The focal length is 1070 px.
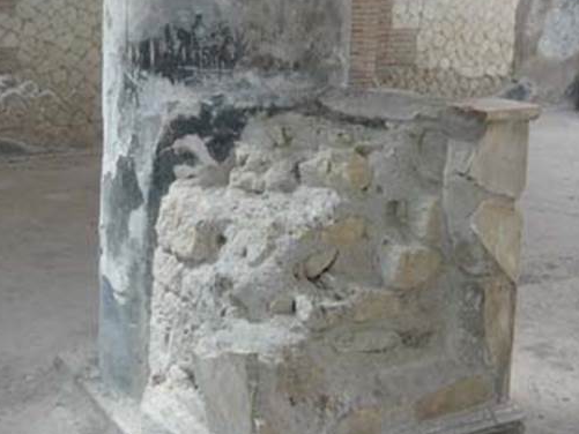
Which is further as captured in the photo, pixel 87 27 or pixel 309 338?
pixel 87 27

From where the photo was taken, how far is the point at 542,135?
9273 millimetres

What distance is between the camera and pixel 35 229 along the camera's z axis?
5.89 metres

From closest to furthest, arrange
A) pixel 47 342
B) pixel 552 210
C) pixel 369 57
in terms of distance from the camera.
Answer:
pixel 47 342 < pixel 552 210 < pixel 369 57

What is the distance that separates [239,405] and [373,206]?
724 mm

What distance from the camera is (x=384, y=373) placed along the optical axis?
10.1 feet

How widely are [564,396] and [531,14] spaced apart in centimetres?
663

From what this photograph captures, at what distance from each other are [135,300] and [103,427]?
468 millimetres

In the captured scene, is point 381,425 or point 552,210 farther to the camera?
point 552,210

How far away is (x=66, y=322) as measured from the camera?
178 inches

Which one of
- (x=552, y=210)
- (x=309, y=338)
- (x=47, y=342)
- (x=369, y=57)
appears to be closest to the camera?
(x=309, y=338)

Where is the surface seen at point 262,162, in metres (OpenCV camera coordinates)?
(-0.08, -0.17, 3.23)

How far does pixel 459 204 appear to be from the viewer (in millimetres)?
3053

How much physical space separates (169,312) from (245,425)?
23.1 inches

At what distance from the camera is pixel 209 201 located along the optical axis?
10.4 feet

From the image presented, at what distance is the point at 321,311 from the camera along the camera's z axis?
9.66ft

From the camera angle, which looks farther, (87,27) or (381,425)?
(87,27)

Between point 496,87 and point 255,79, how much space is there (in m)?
7.07

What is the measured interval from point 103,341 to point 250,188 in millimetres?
903

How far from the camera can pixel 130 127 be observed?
11.2ft

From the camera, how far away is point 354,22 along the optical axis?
884 cm

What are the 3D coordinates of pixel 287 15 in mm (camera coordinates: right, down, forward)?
(-8, -616, 3281)

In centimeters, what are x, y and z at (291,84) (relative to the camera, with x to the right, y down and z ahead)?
(1, -41, 335)
